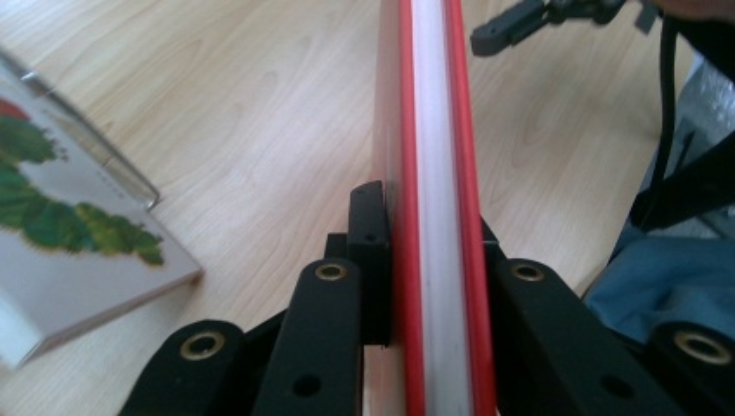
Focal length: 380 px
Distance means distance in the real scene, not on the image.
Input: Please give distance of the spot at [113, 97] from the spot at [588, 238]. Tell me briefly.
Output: Around 42.9 cm, point to point.
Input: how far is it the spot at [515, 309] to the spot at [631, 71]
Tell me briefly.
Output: Straight line: 49.0 cm.
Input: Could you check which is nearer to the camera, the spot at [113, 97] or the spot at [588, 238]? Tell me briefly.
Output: The spot at [113, 97] is nearer.
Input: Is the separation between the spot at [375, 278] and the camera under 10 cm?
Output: yes
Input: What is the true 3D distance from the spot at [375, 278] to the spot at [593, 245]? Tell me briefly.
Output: Looks like 35.1 cm.
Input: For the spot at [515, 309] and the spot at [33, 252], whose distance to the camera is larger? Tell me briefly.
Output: The spot at [33, 252] is the farther one.
